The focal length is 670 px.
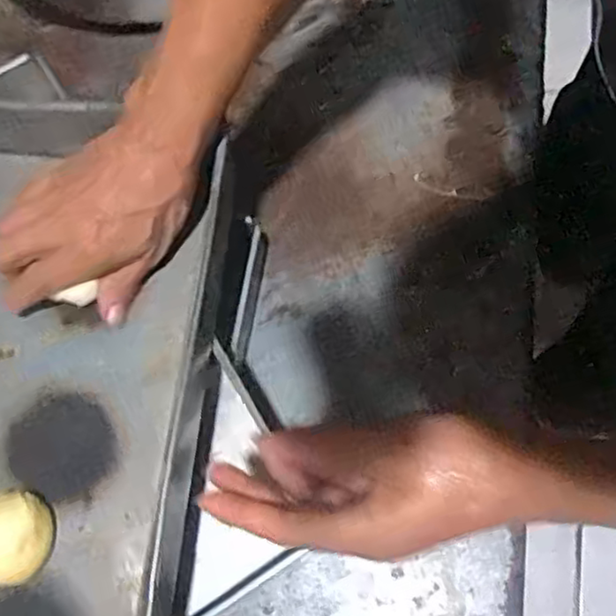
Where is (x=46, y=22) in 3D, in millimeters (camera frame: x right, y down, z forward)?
(-267, -292, 727)

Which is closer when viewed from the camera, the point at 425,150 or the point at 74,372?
the point at 74,372

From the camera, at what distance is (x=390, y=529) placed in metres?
0.306

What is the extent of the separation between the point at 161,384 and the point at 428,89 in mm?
401

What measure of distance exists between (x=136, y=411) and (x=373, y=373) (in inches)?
8.34

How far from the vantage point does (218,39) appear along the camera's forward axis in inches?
15.29

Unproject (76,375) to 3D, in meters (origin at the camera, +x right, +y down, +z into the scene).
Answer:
(-0.161, 0.048, 0.480)

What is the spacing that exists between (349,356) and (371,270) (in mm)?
82

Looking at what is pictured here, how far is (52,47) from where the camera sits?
2.346 feet

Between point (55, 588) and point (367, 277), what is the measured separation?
34.9 centimetres

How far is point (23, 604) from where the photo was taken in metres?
0.430

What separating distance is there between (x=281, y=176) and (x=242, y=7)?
268 mm

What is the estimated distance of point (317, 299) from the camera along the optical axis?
61.0 cm

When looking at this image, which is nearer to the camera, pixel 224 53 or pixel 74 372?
pixel 224 53

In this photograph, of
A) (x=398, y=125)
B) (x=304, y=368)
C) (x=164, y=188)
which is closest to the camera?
(x=164, y=188)

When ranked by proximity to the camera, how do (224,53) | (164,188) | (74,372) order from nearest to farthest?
(224,53)
(164,188)
(74,372)

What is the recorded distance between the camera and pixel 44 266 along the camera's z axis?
1.488 feet

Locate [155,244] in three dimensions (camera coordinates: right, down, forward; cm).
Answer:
(-10.0, -4.2, 45.6)

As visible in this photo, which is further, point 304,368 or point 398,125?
point 398,125

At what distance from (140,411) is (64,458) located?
5.8 centimetres

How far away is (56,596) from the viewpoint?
1.417ft

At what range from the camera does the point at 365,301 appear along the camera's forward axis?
60.7cm

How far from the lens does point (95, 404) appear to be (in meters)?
0.471
